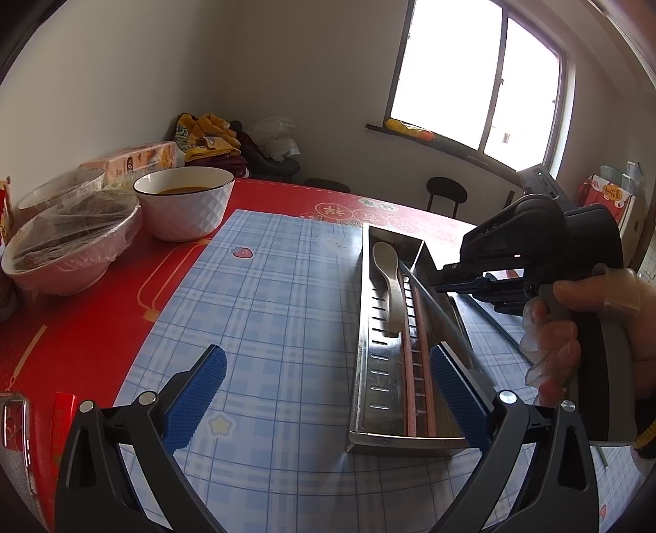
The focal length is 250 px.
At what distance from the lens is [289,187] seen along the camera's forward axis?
21.94 inches

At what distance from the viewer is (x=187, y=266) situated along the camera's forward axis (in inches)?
9.92

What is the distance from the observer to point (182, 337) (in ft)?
0.579

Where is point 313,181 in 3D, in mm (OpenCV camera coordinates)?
(-63, -439, 1165)

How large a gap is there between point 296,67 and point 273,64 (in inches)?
4.52

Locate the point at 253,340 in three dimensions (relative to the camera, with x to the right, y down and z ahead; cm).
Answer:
(-5.9, 5.5, 19.2)

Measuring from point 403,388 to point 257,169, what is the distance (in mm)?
935

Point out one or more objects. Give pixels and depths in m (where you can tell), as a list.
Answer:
- red cloth (82, 328)
- long steel utensil box (371, 340)
- white bowl (185, 205): 0.248 m
- stool (447, 193): 1.204 m

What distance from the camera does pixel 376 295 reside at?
0.885 feet

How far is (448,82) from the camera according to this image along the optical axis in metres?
1.038

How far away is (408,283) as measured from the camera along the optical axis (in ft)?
0.975

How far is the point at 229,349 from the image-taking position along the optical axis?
18.0 centimetres

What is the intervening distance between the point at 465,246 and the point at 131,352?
0.276m

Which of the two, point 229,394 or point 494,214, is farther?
point 494,214

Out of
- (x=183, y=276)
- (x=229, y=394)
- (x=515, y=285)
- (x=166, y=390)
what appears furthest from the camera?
(x=183, y=276)

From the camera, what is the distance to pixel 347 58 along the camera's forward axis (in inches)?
35.48

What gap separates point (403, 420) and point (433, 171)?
136.8 cm
